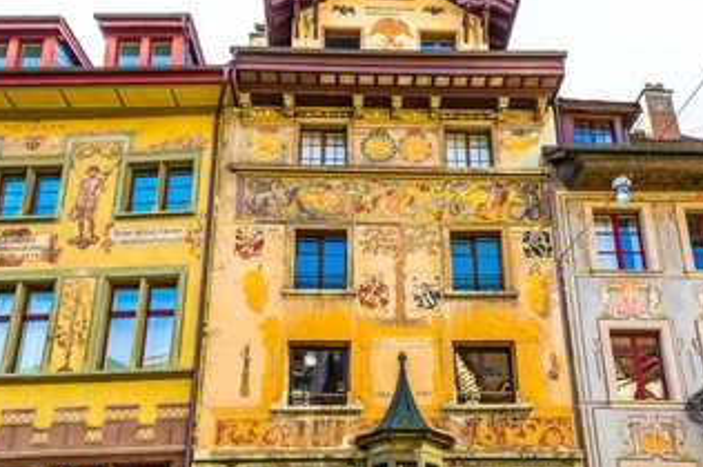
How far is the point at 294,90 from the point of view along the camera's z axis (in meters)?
21.1

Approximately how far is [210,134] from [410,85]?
5.54 metres

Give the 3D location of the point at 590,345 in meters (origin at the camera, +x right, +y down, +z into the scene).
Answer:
(5.72, 2.68, 17.89)

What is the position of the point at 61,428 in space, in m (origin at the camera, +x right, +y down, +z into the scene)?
(-6.37, 4.29, 16.83)

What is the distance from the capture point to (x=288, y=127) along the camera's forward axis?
2118cm

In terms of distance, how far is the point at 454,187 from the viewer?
66.5ft

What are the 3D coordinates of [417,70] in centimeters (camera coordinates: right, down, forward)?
(177, -431, 2078)

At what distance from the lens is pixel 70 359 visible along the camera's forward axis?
695 inches

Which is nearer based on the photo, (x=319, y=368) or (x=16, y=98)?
(x=319, y=368)

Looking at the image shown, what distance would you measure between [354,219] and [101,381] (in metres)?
7.22

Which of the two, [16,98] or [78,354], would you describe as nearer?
[78,354]

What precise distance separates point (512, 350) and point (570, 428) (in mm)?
2261

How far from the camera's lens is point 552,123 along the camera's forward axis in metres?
21.3

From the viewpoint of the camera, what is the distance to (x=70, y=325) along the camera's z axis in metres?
18.1

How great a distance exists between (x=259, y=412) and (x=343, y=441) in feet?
6.63

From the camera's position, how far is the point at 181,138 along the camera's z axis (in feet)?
69.1

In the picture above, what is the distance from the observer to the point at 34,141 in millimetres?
21146

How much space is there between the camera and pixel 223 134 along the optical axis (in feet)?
69.0

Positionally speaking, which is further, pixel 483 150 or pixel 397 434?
pixel 483 150

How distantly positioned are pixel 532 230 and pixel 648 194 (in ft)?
11.1

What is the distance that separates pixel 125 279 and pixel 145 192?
2.74 m
